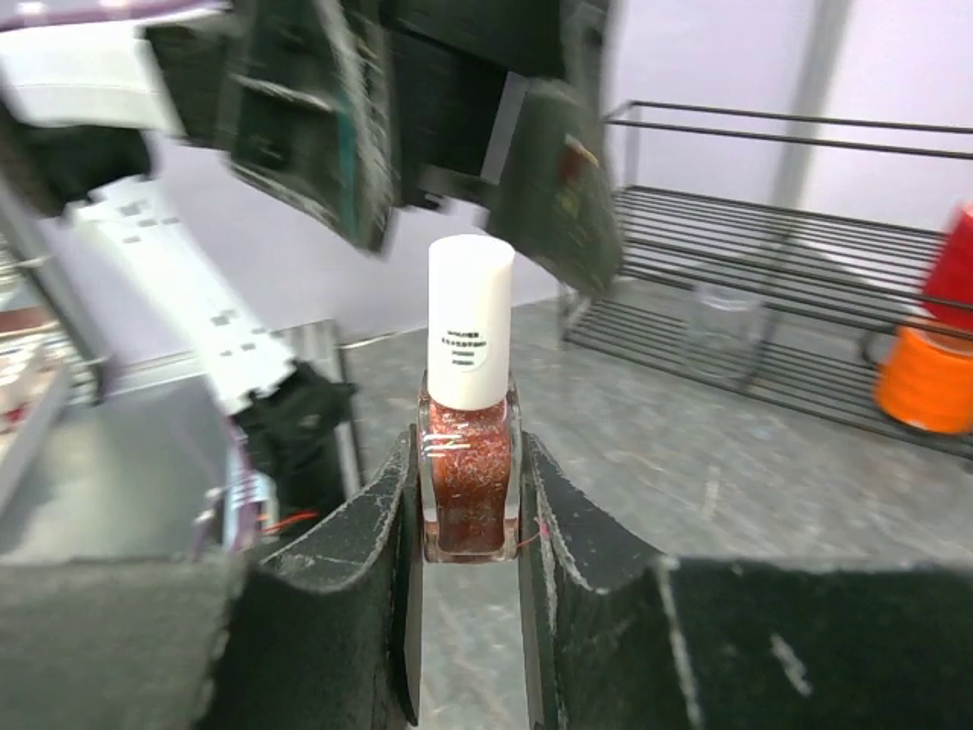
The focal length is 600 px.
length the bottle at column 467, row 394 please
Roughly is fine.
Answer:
65 millimeters
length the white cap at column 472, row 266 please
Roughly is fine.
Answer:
32 millimeters
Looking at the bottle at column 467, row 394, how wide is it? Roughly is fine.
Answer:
19 millimeters
